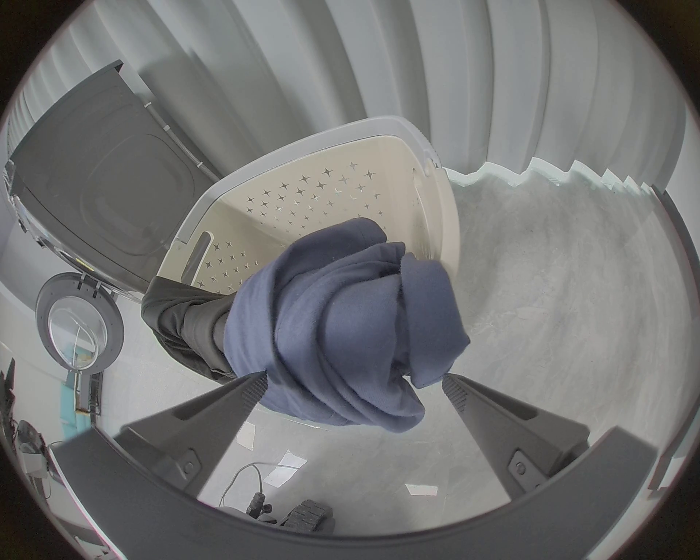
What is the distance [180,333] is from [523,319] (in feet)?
1.992

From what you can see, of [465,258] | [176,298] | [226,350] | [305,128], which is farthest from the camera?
[305,128]

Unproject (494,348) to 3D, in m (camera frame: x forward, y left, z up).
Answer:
(0.327, -0.303, -0.146)

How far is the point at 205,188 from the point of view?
17.73 inches

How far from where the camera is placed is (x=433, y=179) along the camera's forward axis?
0.116 metres

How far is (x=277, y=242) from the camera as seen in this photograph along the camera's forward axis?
0.420 metres

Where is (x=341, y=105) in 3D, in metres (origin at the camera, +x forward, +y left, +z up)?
(0.402, 0.026, 0.474)

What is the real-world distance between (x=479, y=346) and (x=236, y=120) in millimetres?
886

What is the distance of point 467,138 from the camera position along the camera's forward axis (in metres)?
0.429

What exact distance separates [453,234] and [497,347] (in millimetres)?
388

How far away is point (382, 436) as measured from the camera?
32.1 centimetres

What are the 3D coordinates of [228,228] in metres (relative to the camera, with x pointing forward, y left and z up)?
(0.333, 0.247, 0.102)

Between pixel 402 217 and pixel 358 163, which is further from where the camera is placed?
pixel 402 217

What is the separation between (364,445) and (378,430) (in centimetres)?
4.8

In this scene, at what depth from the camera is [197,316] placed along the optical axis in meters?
0.164

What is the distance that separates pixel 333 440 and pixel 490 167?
3.167 feet

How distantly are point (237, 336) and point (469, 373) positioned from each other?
0.415 m

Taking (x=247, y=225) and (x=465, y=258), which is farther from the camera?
(x=465, y=258)

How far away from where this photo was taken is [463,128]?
41.0 cm

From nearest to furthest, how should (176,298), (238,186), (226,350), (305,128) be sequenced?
(226,350)
(176,298)
(238,186)
(305,128)

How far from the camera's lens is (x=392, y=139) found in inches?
7.76

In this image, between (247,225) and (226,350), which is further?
(247,225)

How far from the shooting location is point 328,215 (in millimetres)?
347
